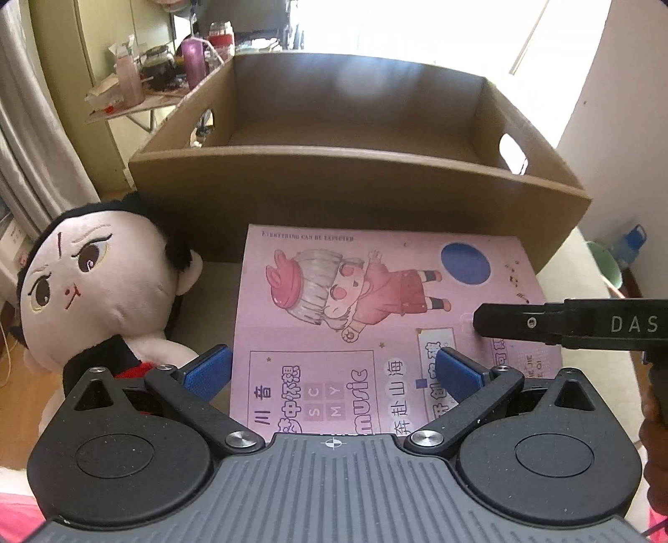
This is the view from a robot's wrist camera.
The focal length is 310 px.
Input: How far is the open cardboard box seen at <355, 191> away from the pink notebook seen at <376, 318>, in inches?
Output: 3.8 in
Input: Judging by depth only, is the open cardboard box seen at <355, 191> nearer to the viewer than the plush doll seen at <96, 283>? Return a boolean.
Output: false
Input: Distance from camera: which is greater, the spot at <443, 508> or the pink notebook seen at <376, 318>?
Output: the pink notebook seen at <376, 318>
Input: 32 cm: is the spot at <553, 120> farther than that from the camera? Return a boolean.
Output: true
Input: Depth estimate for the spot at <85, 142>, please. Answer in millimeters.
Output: 853 mm
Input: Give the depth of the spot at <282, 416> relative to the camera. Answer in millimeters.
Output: 115 mm
